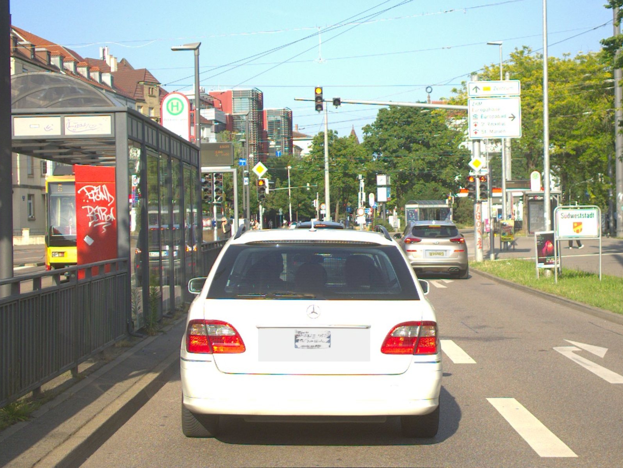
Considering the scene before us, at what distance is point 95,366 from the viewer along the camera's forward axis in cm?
1270

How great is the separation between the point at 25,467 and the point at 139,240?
7.14 metres

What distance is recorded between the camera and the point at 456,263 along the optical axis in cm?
3629

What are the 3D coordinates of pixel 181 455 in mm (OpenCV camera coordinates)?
(-859, 1449, 8811)

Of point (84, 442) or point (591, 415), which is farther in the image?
point (591, 415)

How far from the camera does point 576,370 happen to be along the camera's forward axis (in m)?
14.1

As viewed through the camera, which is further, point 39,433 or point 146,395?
point 146,395

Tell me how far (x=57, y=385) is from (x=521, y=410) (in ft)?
12.4

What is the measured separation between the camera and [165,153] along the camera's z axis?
17.4 metres

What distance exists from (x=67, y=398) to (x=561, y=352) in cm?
747

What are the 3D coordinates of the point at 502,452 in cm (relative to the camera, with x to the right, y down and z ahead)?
(128, 145, 893)

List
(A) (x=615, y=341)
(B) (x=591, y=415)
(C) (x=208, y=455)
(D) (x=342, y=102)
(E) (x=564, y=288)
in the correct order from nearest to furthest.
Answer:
(C) (x=208, y=455) < (B) (x=591, y=415) < (A) (x=615, y=341) < (E) (x=564, y=288) < (D) (x=342, y=102)

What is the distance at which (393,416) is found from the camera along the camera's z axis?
26.8 feet

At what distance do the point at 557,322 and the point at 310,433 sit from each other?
12.1m

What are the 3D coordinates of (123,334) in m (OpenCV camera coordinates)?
(-1.93, 1.01, 13.68)

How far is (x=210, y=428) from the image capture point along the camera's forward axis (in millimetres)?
8748

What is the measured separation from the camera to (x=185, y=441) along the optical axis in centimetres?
920

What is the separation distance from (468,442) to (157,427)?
2.35m

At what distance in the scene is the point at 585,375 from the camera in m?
13.7

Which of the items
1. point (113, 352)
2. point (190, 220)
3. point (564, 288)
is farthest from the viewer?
point (564, 288)

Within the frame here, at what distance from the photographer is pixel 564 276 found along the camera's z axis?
32058 mm

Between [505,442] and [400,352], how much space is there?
1711 mm

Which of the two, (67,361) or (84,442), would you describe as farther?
(67,361)
